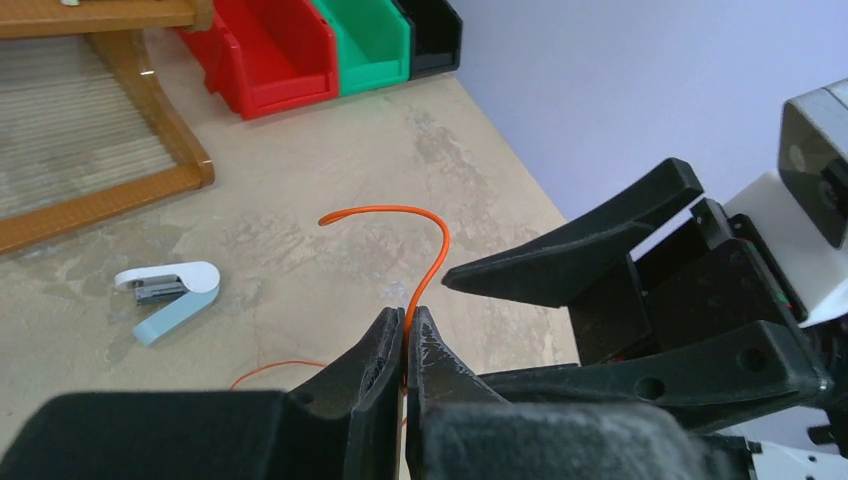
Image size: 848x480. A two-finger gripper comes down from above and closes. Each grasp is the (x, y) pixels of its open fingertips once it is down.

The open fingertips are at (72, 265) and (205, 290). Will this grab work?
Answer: No

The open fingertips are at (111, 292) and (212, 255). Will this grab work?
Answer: No

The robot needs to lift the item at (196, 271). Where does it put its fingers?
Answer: [[95, 287], [225, 309]]

